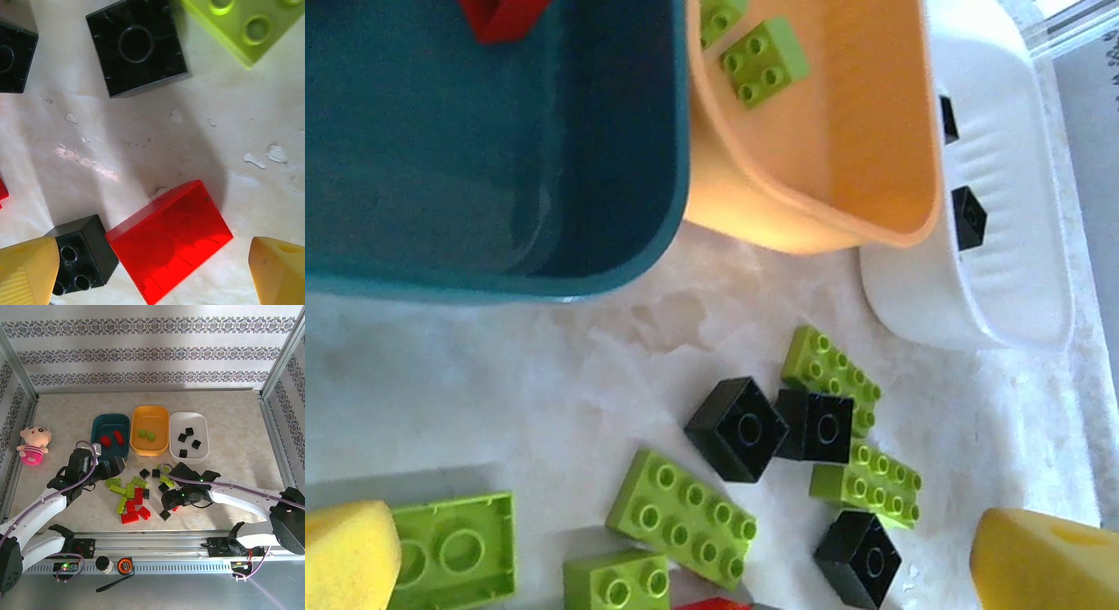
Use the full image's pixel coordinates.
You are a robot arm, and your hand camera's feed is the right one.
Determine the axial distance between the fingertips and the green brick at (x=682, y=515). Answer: 9.9 cm.
